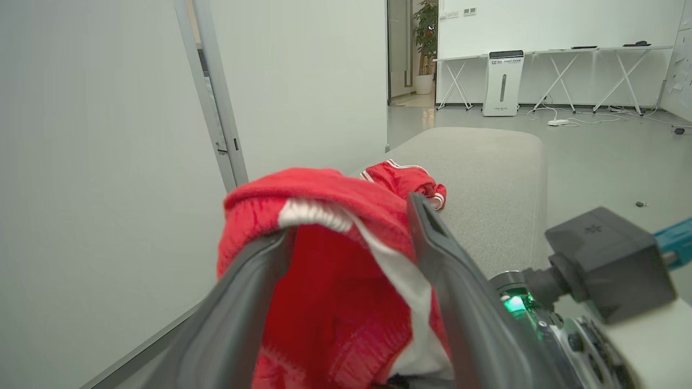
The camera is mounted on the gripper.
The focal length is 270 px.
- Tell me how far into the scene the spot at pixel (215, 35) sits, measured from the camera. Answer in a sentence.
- I'd estimate 26.3 inches.
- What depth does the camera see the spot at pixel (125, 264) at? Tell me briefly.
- 23.2 inches from the camera.
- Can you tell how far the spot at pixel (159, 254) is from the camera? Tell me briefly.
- Roughly 25.6 inches from the viewpoint.
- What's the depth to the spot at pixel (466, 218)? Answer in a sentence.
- It's 20.8 inches away.
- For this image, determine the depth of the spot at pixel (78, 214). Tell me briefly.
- Depth: 19.9 inches.
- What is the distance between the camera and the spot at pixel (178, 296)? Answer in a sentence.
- I'd estimate 27.7 inches.
